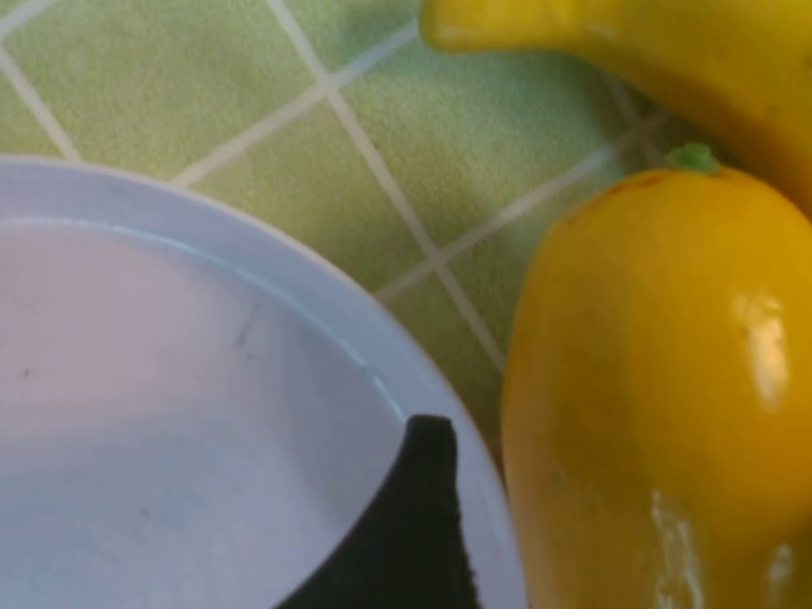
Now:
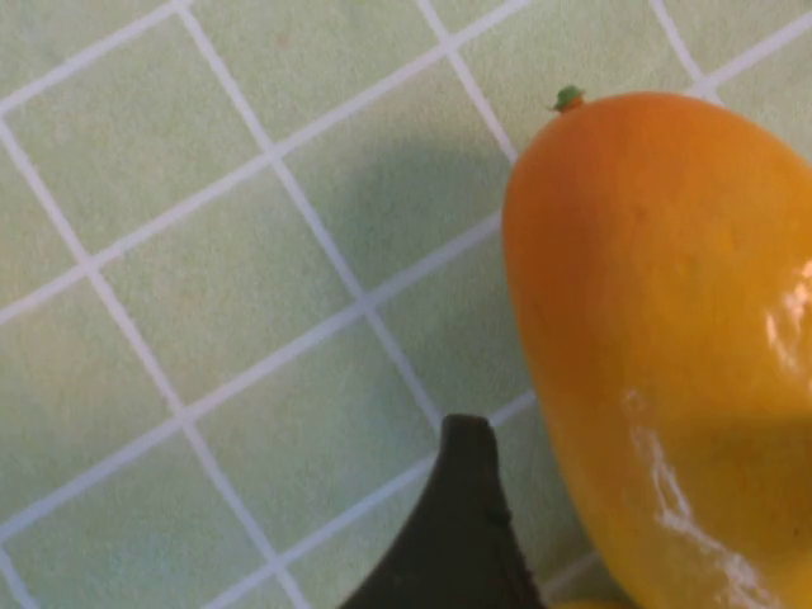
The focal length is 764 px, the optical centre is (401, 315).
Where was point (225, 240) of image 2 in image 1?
out of view
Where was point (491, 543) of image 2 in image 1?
on the gripper
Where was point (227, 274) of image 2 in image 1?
out of view
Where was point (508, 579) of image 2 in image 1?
on the gripper
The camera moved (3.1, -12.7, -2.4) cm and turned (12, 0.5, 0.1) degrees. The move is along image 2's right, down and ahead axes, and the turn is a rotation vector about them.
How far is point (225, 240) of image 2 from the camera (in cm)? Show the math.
Same point in image 1: out of view, so can't triangulate
Depth ≈ 18.3 cm
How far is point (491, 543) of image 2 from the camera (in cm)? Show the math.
Same point in image 1: it moves with the camera, so can't triangulate
Depth ≈ 7.6 cm
